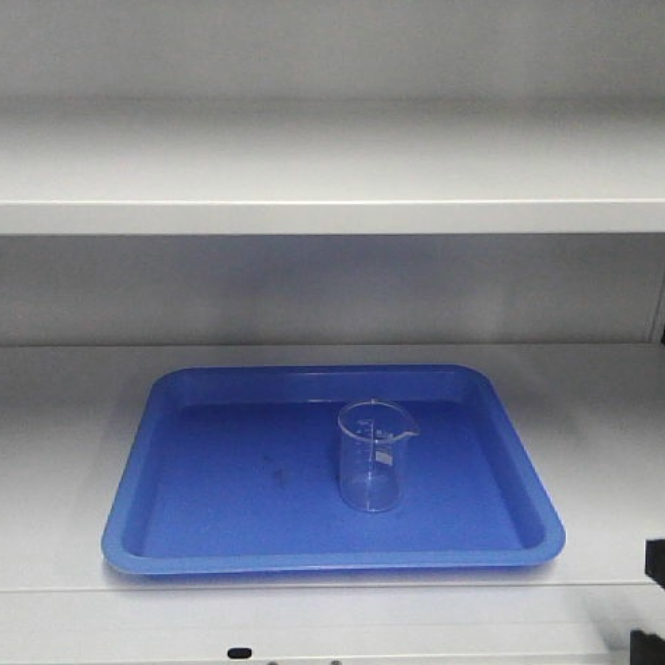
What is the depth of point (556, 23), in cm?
68.1
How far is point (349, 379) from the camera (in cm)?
69.2
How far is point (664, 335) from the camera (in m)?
0.81
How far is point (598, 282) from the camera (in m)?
0.80
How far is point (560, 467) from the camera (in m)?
0.61
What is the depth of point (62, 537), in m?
0.53
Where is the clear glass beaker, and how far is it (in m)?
(369, 471), 0.586 m
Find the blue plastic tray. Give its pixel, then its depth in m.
(224, 472), 0.597 m
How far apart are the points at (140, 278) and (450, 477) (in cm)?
41.0
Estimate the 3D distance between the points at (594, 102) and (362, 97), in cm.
24.0
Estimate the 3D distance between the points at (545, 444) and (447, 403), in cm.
10.2
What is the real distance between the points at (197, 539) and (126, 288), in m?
0.35
